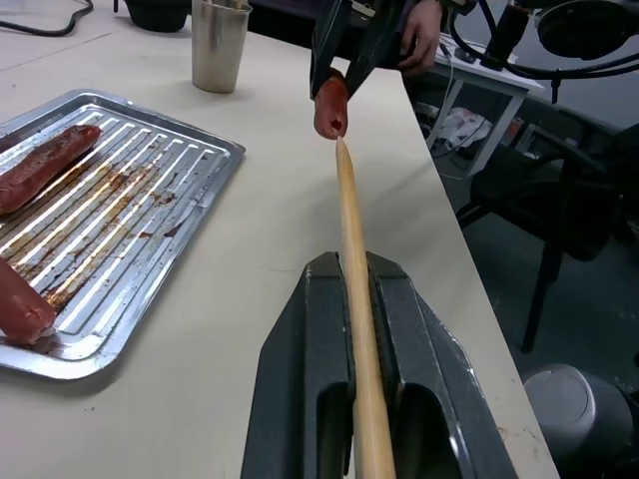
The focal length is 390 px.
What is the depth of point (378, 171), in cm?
39.1
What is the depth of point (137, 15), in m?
0.54
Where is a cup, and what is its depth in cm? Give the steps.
Position in the image: (221, 20)
Edges: (192, 46), (243, 46)
Apparent span = 243 - 192 = 51 px
Actual span ≈ 5.4 cm
Distance from the camera = focal length * actual span / apparent span = 390 * 5.4 / 51 = 41.3 cm
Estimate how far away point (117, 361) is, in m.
0.17
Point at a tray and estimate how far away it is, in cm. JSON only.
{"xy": [98, 239], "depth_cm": 22.0}
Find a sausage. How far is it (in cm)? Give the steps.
Position in the image: (21, 184)
Edges: (32, 149), (54, 176)
Apparent span = sqrt((54 - 32)^2 + (176 - 149)^2) = 35 px
Actual span ≈ 2.2 cm
Distance from the camera = focal length * actual span / apparent span = 390 * 2.2 / 35 = 24.5 cm
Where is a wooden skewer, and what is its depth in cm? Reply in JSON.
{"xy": [373, 448], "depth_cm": 5.7}
